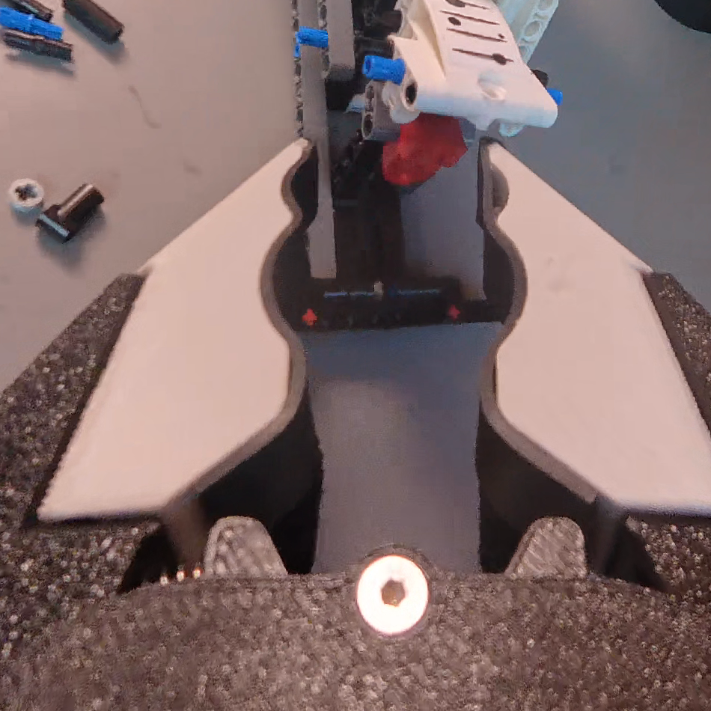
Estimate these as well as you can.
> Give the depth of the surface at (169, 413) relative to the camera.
78 mm
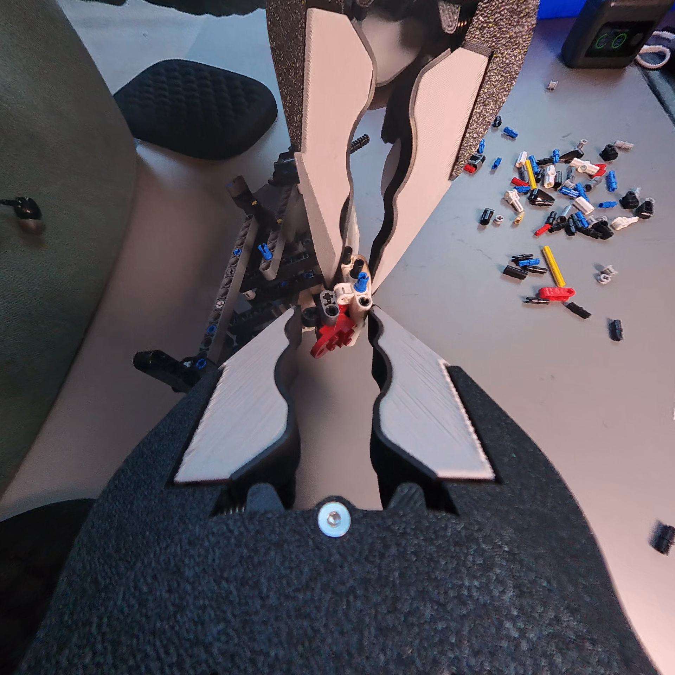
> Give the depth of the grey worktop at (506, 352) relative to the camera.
208 mm
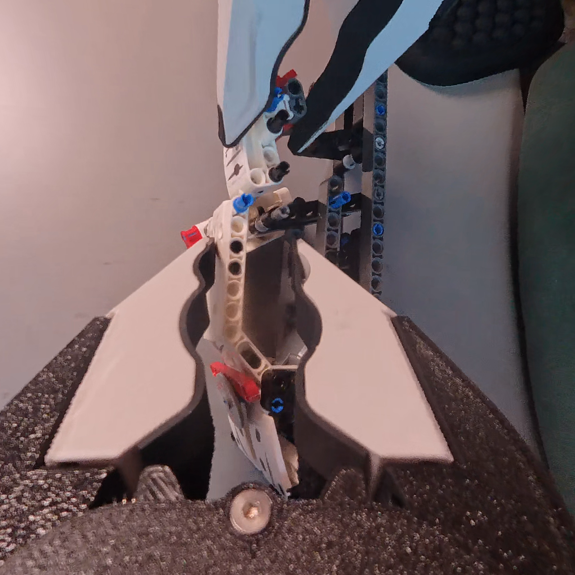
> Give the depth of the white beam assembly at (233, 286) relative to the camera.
134 mm
